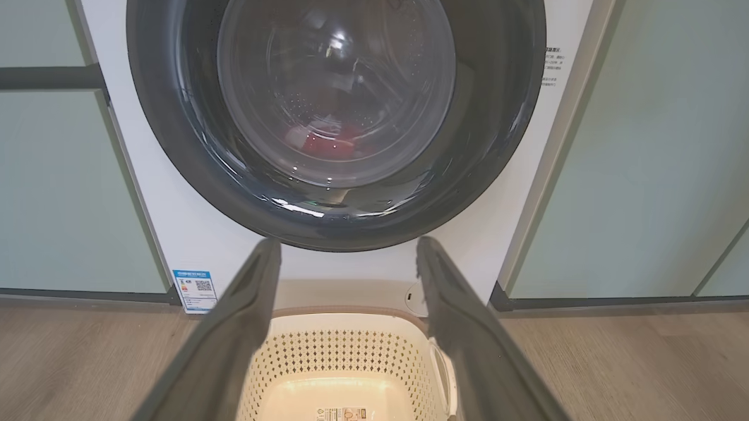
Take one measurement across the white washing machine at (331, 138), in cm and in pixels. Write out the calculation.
Physical size ≈ 59.0 cm
Edges: (121, 138), (546, 138)
Size in the image = 546 - 121 = 425 px
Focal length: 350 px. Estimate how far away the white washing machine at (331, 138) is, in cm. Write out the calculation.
Distance from the camera = focal length * physical size / size in the image = 350 * 59.0 / 425 = 48.6 cm
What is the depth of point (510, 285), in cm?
66.1
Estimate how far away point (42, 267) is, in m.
0.63
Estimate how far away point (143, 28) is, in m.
0.38
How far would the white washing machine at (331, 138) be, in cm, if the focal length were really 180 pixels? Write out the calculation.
Distance from the camera = focal length * physical size / size in the image = 180 * 59.0 / 425 = 25.0 cm
